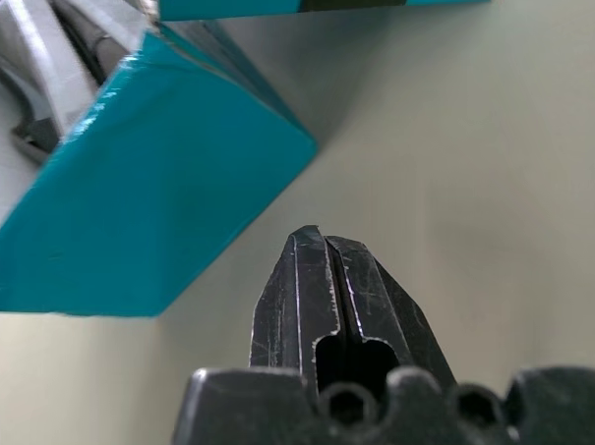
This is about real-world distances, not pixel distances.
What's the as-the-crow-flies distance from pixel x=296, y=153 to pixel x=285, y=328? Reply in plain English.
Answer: They're about 9.2 cm apart.
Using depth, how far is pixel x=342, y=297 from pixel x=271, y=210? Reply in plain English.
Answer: roughly 8.9 cm
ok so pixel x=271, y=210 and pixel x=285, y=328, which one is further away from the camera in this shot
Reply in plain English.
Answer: Looks like pixel x=271, y=210.
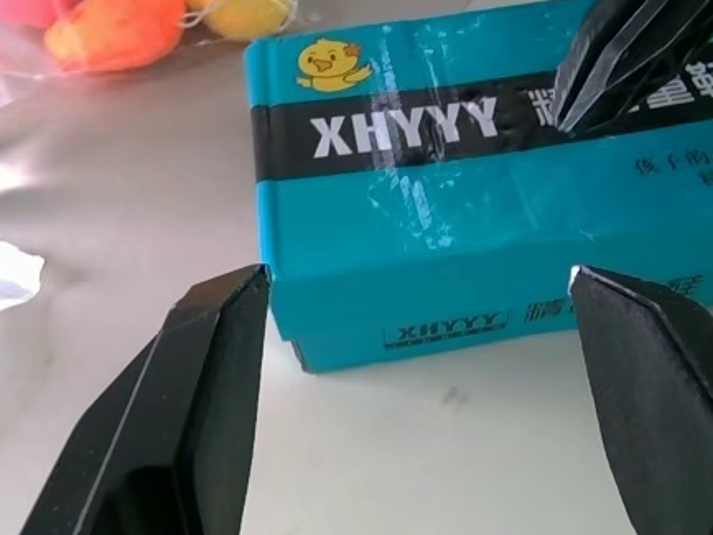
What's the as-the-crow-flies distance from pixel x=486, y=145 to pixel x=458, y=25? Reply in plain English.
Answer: They're about 6.4 cm apart.
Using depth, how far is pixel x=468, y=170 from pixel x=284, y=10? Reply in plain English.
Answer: roughly 19.6 cm
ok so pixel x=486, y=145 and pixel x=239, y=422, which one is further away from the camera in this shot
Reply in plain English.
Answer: Looks like pixel x=486, y=145.
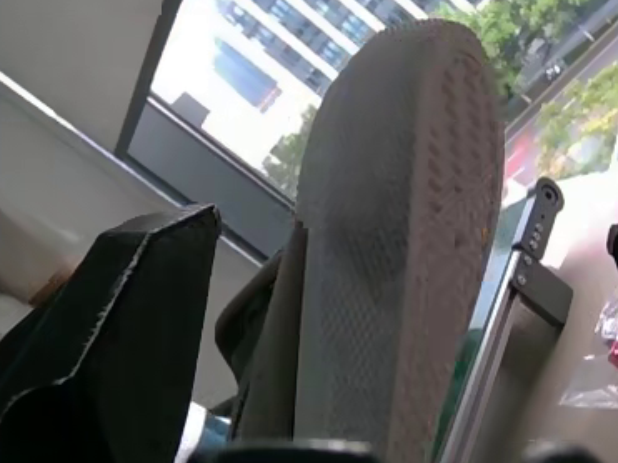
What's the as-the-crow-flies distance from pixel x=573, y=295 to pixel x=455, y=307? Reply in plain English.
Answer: They're about 55.8 cm apart.
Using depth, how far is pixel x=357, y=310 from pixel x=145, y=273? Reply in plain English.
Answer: roughly 4.1 cm
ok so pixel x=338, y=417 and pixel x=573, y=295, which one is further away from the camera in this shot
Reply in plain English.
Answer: Looks like pixel x=573, y=295.
